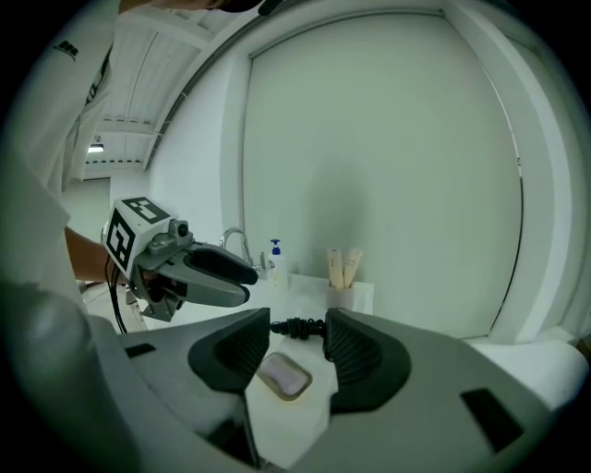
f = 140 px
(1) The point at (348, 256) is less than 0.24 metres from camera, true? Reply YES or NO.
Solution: NO
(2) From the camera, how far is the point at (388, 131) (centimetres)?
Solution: about 45.2 centimetres
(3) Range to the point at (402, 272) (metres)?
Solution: about 0.529 metres
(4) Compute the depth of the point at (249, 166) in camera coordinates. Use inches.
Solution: about 32.2 inches
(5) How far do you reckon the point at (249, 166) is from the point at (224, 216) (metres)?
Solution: about 0.356 metres
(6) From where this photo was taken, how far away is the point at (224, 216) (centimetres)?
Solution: about 78.3 centimetres
